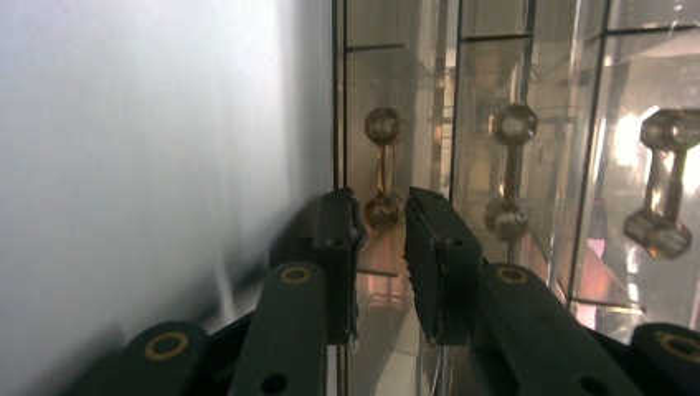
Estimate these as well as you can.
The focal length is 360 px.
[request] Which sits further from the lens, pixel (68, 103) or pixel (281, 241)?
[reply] Pixel (281, 241).
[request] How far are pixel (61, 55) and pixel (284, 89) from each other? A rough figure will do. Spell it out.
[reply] Fifty millimetres.
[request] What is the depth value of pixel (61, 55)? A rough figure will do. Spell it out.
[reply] Forty-two millimetres.
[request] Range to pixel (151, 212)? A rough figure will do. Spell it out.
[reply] Fifty-six millimetres.
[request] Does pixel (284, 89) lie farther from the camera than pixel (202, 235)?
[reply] Yes.
